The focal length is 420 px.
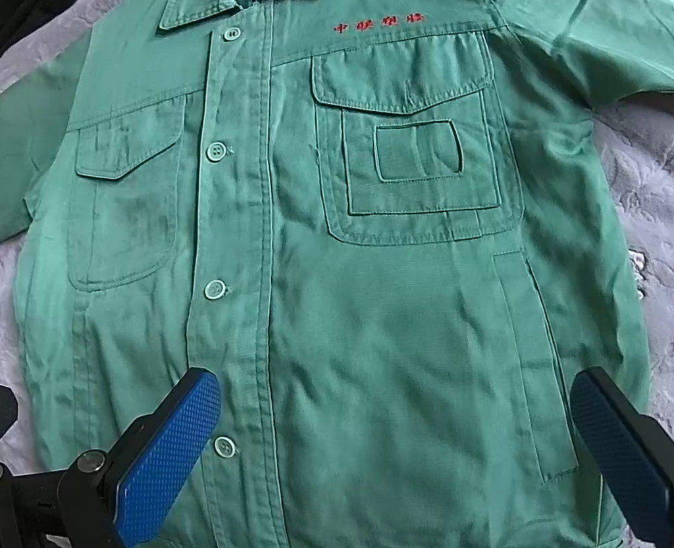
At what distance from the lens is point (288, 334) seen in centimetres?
24.4

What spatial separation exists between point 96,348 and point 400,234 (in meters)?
0.253

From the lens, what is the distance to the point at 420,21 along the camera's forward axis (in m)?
0.267

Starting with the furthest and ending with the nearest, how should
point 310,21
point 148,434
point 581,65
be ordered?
point 310,21, point 581,65, point 148,434

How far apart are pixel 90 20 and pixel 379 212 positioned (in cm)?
42.8

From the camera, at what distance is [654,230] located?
21.9 centimetres

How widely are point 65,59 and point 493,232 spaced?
0.485 m

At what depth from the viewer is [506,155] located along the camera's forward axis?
24.9cm

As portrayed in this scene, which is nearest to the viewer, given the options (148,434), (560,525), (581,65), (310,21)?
(148,434)

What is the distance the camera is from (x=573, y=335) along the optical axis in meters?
0.210

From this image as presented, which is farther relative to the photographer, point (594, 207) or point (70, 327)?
point (70, 327)

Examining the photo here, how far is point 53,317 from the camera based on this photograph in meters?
0.307

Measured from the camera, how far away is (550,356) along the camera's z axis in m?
0.211

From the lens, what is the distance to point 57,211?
32.9cm

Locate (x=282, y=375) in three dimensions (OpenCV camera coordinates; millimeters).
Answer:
(-33, 59, 239)

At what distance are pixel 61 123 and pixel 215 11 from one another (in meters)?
0.200

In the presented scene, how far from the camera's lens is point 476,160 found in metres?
0.253

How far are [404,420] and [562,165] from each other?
18.3cm

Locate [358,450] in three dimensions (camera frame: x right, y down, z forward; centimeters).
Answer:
(1.0, 10.0, 22.1)

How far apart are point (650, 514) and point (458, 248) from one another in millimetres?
195

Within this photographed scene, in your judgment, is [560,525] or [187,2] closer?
[560,525]

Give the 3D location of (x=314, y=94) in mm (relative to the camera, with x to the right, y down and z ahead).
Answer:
(-19, -129, 283)

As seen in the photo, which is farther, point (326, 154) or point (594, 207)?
point (326, 154)
